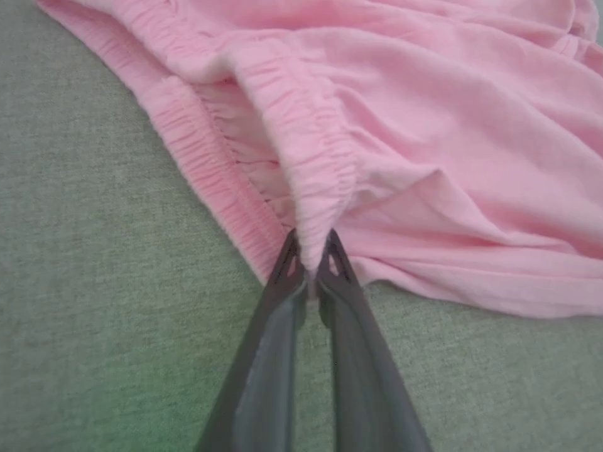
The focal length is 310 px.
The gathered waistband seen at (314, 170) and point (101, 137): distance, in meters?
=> around 0.09 meters
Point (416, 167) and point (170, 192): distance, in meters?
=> around 0.09 meters
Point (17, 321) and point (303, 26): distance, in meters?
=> around 0.15 meters
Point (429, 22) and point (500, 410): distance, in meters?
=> around 0.16 meters
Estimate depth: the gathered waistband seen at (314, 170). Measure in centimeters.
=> around 9 centimeters
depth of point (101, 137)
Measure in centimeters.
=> around 12 centimeters
